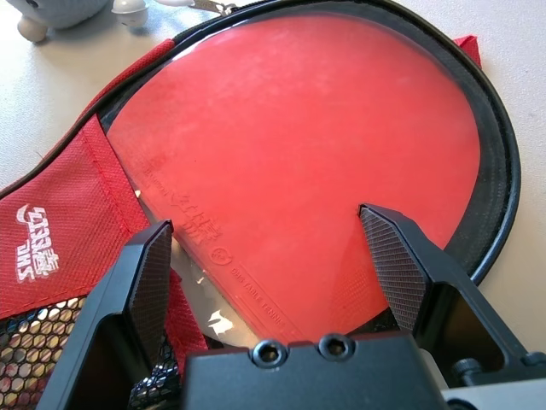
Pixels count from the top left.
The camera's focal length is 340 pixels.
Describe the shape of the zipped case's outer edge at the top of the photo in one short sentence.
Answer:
The edge is rounded, forming a wide curve.
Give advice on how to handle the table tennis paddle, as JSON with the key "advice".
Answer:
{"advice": "Grip it gently and avoid scratching or pressing hard on the rubber surface."}
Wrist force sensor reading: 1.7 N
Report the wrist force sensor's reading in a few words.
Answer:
1.7 N
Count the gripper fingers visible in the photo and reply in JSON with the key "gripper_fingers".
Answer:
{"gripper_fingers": 2}
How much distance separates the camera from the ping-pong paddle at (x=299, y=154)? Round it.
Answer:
13 centimetres
